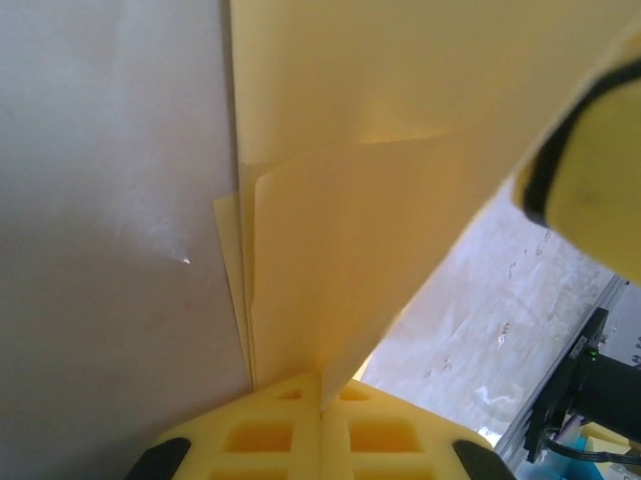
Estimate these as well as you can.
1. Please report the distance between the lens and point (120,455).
Approx. 6.6cm.
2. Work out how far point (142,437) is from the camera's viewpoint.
Approx. 6.9cm.
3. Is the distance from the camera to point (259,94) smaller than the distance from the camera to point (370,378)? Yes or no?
Yes.
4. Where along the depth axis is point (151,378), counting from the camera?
Approx. 6.7cm.
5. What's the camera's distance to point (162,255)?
Approx. 6.2cm.
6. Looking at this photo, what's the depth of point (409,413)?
Approx. 7.2cm.
